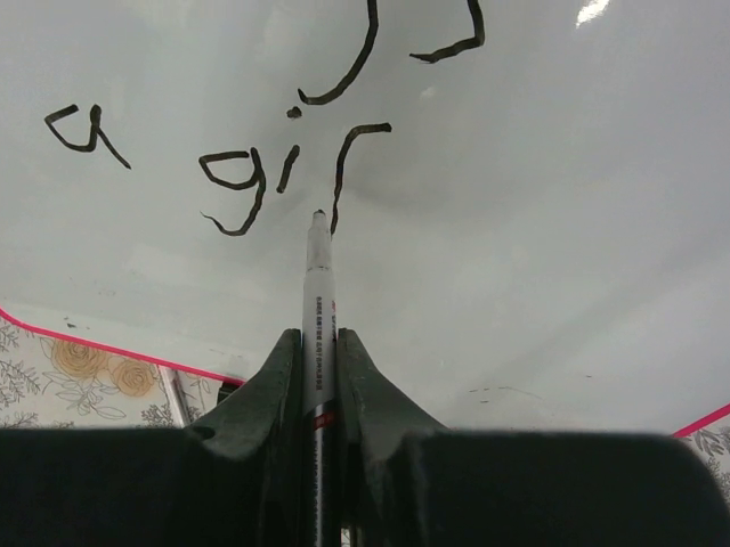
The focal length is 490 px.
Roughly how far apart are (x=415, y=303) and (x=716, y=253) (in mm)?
118

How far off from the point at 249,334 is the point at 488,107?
0.176 m

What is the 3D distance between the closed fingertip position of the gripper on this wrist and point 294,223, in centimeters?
7.2

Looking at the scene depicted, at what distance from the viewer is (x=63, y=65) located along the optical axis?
0.527 feet

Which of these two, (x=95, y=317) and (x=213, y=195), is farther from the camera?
(x=95, y=317)

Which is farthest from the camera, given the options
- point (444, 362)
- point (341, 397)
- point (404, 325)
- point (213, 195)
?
point (444, 362)

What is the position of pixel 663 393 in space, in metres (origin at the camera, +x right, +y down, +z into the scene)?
(0.155, 0.063, 0.269)

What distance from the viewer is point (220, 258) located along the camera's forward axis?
22.8 centimetres

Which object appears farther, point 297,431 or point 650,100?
point 650,100

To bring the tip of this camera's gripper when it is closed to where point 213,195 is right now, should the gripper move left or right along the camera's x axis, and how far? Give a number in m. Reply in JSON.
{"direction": "left", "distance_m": 0.049}

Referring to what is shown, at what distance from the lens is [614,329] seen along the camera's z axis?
23.5cm

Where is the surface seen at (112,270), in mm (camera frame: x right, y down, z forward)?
(-131, -2, 245)

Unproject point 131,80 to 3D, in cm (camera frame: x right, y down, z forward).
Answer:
(-8.0, -6.6, 16.3)

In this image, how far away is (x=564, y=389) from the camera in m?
0.276

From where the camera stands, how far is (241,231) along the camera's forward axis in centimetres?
21.3

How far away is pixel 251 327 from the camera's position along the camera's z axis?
0.878 ft

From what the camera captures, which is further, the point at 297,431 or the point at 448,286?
the point at 448,286

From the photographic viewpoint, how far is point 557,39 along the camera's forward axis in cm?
14.3

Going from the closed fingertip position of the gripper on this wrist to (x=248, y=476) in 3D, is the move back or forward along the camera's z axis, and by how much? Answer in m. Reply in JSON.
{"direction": "back", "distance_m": 0.101}

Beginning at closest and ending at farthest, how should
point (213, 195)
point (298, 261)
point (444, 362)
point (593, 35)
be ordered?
point (593, 35), point (213, 195), point (298, 261), point (444, 362)

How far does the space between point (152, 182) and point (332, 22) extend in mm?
101

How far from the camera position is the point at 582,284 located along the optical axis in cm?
21.5

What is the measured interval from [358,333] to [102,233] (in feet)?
0.445

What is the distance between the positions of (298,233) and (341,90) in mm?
68

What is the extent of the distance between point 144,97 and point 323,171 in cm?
6.8

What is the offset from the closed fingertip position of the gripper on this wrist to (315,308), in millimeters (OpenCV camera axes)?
(0, -10, -11)

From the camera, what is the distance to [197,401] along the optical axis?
336 mm
